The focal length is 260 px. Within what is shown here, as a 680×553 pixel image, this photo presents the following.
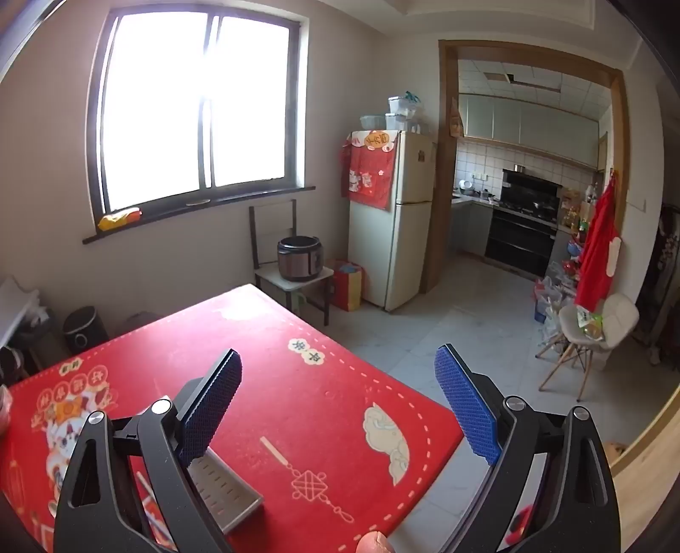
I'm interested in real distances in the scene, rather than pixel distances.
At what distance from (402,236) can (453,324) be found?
803 millimetres

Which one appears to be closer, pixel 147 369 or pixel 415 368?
pixel 147 369

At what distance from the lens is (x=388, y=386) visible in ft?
1.69

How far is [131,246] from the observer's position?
1.06 meters

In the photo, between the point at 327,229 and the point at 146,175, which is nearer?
the point at 146,175

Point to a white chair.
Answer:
(618, 317)

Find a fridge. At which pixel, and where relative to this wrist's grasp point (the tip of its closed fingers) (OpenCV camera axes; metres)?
[395,212], offset (0.402, -0.509, 1.571)

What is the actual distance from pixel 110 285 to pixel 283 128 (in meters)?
1.53

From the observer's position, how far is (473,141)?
2.97m

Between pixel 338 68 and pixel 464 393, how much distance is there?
227.6 centimetres

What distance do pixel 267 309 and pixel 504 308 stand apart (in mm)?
2235

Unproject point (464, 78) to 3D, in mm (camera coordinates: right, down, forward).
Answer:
(1544, -2442, 2144)

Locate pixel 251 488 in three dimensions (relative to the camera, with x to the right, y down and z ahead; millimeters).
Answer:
(-118, 291, 274)

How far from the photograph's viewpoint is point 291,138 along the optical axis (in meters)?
1.70

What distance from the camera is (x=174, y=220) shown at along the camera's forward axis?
121.0 centimetres

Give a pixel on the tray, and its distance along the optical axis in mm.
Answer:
(229, 493), 286 mm

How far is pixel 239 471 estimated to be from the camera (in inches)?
12.90

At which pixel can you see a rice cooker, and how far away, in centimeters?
(299,257), 147.2 centimeters

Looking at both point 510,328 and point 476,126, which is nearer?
point 510,328

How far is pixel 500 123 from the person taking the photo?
241.0cm

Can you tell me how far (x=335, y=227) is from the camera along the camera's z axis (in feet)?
7.03
